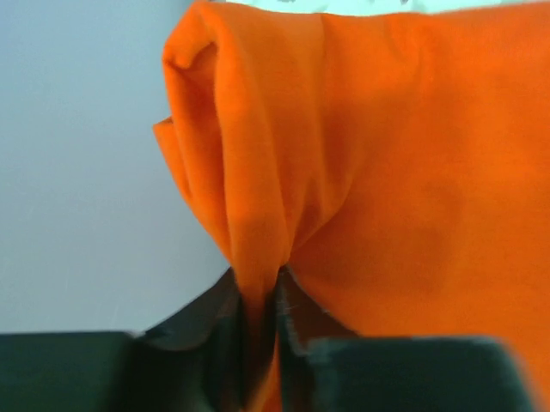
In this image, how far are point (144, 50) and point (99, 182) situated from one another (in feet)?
0.401

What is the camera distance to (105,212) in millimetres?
258

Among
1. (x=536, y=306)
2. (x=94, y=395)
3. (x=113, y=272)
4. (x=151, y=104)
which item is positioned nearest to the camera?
(x=94, y=395)

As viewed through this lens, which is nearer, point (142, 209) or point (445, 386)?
point (445, 386)

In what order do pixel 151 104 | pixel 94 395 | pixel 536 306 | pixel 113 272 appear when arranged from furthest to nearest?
pixel 151 104 > pixel 113 272 > pixel 536 306 > pixel 94 395

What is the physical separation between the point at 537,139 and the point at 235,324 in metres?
0.173

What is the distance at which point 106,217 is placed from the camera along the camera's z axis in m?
0.258

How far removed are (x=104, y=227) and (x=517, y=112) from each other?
277mm

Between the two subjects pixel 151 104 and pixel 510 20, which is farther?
pixel 151 104

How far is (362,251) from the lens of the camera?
0.167 meters

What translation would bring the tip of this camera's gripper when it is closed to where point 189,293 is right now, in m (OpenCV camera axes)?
(-0.078, 0.055, 0.166)

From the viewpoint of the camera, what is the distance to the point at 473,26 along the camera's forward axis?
17.1 centimetres

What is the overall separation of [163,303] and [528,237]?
270 millimetres

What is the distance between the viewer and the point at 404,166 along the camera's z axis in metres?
0.172

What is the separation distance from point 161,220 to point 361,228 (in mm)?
194

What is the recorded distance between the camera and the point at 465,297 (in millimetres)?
164

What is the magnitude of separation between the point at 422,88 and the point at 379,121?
0.101 ft

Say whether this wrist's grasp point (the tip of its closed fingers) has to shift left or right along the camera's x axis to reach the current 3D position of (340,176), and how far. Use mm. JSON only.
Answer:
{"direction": "right", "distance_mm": 37}

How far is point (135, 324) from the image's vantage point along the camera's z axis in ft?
0.899

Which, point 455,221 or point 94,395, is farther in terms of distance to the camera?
point 455,221

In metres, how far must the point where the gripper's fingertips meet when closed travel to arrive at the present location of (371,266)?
0.057

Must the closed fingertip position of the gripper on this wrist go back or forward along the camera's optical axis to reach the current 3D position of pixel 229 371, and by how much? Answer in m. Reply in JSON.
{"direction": "back", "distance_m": 0.088}

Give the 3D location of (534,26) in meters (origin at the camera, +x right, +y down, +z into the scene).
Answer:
(0.126, -0.091, 0.165)

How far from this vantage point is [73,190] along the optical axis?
252 mm

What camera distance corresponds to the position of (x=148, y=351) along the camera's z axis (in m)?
0.033

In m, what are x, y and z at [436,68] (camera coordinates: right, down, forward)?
(0.081, -0.073, 0.173)

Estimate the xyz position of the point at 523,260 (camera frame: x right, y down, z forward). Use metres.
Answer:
(0.119, 0.025, 0.162)
